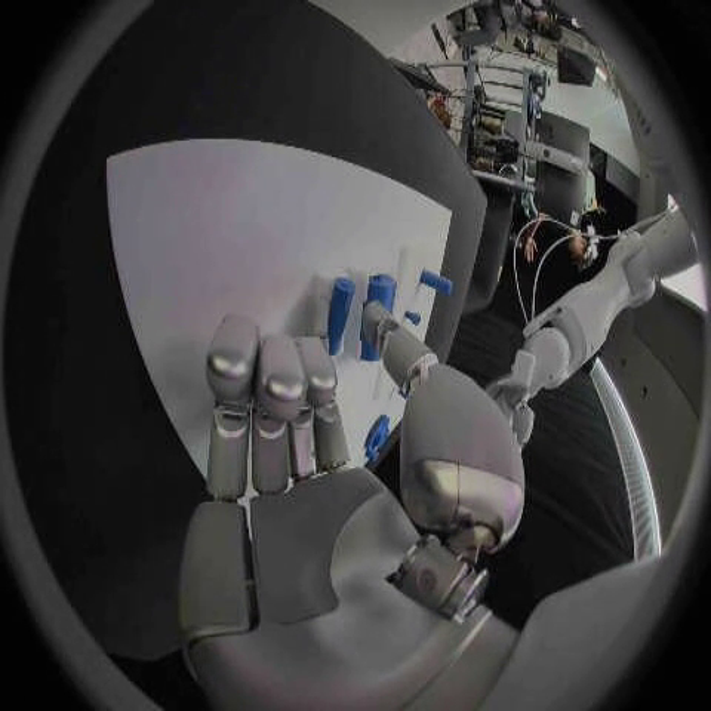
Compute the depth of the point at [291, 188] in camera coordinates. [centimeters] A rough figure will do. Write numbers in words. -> Ten centimetres
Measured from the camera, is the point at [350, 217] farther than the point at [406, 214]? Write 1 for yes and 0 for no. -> 0
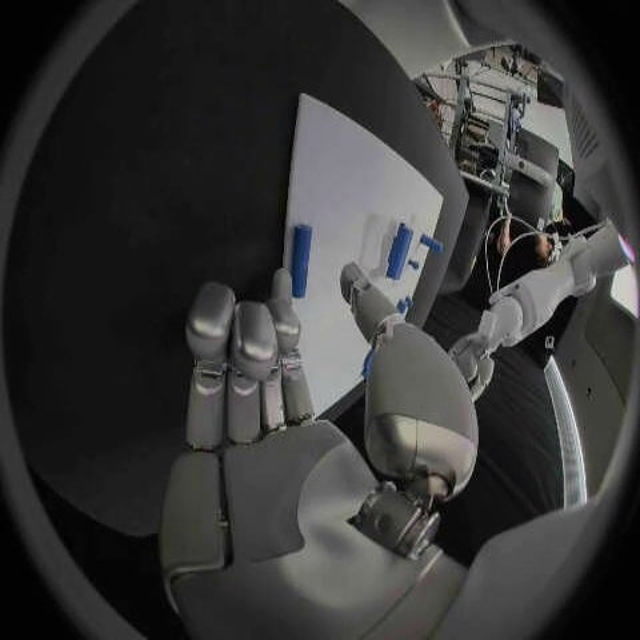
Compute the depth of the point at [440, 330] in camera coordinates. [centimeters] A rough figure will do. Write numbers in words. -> One hundred fifty-nine centimetres
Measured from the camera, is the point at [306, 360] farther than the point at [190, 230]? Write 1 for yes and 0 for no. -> 1
